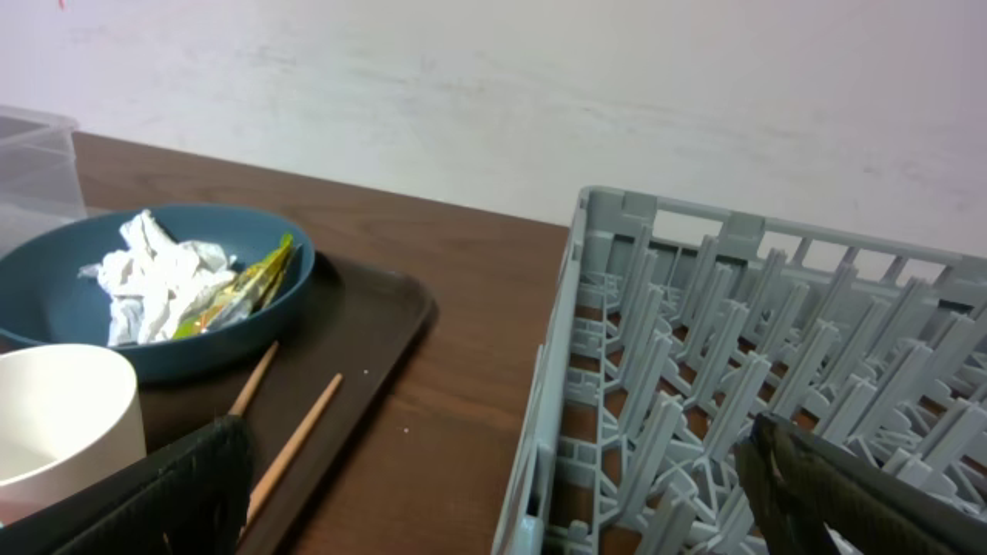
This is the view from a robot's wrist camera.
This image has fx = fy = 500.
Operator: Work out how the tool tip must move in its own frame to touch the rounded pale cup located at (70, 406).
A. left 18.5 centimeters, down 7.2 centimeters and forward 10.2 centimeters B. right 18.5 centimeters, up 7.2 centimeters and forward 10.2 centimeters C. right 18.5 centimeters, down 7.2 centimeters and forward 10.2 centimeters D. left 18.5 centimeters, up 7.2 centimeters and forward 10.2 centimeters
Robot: A
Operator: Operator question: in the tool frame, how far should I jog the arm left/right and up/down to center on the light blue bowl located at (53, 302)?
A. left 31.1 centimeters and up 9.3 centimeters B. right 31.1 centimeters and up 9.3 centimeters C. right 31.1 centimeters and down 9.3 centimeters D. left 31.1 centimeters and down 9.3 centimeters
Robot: D
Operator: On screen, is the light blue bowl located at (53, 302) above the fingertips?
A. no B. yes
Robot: B
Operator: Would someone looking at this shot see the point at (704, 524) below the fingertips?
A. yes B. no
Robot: A
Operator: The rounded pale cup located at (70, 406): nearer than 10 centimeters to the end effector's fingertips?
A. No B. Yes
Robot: A
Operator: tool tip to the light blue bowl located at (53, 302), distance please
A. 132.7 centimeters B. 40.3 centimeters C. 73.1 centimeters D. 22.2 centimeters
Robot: B
